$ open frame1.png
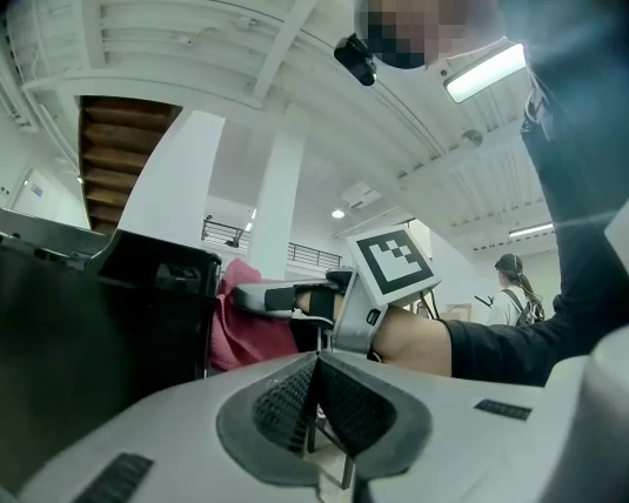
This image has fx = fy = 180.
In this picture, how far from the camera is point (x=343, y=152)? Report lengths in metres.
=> 1.67 meters
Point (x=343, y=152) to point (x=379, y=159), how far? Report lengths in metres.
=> 0.54 meters
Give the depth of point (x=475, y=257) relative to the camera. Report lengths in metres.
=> 3.72 meters
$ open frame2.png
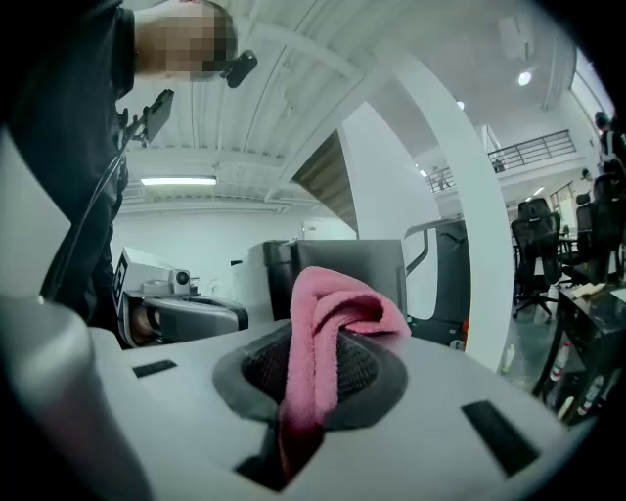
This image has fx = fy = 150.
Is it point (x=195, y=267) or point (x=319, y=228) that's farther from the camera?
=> point (x=319, y=228)
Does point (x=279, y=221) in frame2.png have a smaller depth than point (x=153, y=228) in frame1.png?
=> no
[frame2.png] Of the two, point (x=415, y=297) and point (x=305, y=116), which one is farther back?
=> point (x=305, y=116)
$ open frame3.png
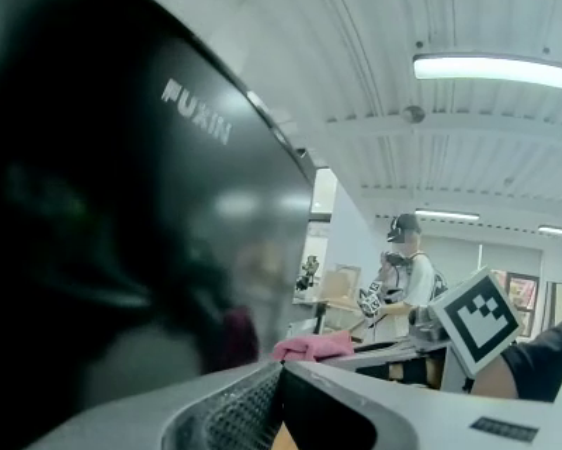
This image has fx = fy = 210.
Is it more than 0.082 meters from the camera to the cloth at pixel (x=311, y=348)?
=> yes
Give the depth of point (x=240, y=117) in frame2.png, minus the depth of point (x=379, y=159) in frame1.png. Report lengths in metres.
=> -0.59 meters
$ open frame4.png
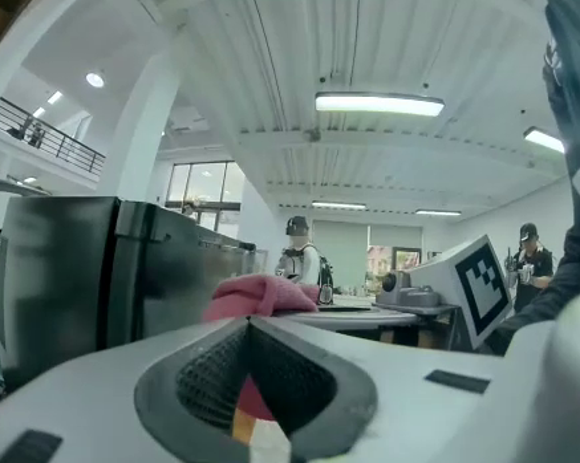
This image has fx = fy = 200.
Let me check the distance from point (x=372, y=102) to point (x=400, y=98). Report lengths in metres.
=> 0.24 meters
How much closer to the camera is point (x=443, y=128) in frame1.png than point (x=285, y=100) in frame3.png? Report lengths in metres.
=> 0.64 meters
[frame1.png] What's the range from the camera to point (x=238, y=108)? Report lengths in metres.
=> 1.26 meters
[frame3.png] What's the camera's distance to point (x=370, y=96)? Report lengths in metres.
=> 2.01 meters
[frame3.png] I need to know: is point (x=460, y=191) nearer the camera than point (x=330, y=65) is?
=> no
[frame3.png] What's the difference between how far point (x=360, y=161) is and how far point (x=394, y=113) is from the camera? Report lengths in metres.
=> 1.12 meters
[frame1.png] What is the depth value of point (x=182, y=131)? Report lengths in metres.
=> 1.16 meters
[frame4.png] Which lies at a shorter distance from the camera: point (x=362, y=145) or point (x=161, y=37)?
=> point (x=161, y=37)
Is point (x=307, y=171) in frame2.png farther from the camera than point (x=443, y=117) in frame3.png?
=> yes
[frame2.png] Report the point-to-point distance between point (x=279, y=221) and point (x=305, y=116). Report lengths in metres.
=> 2.75 meters
